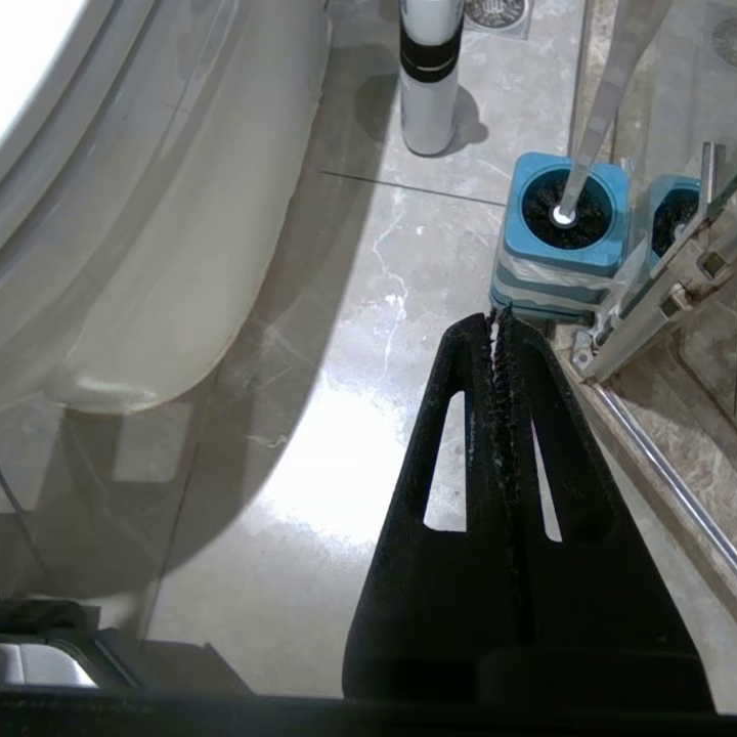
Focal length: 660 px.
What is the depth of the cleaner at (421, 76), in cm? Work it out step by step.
Physical size ≈ 5.3 cm
Edge pixels: (400, 76), (458, 78)
Size in pixels = √((458 - 400)² + (78 - 76)²) = 58 px
Distance from the camera = focal length · physical size / size in pixels = 660 · 5.3 / 58 = 60.3 cm
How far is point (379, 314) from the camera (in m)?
0.671
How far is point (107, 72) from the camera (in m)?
0.289
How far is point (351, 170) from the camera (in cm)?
71.1
